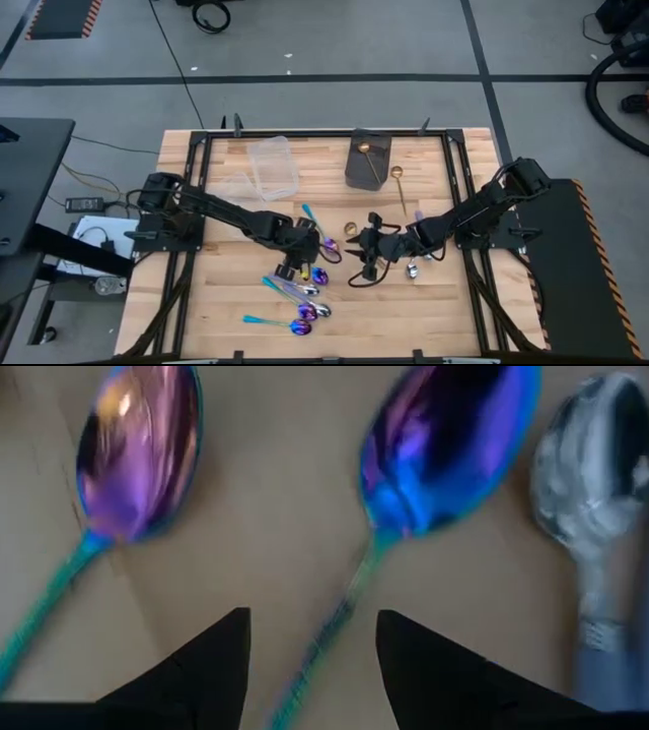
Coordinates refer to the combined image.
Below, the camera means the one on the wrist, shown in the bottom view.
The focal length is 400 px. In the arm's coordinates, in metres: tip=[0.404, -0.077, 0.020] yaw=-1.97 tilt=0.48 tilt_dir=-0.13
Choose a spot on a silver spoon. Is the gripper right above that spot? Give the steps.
Silver spoon: pixel (594, 460)
Where the gripper would land: (324, 628)
Offset right in the picture ≈ 0.078 m
Offset up in the picture ≈ 0.049 m
Picture right, in the arm's axes = (cos(yaw), sin(yaw)) = (cos(-1.97), sin(-1.97)) = (-0.389, -0.921)
Picture up, in the arm's axes = (-sin(yaw), cos(yaw)) = (0.921, -0.389)
Move = offset right × picture right + offset up × picture up = 0.078 × (-0.389, -0.921) + 0.049 × (0.921, -0.389) = (0.015, -0.091) m
New position = tip + move = (0.404, -0.077) + (0.015, -0.091) = (0.419, -0.168) m
Distance to move = √(0.015² + (-0.091)²) = 0.092 m
Lined up (within 0.02 m)? 0.092 ≥ 0.02, so no
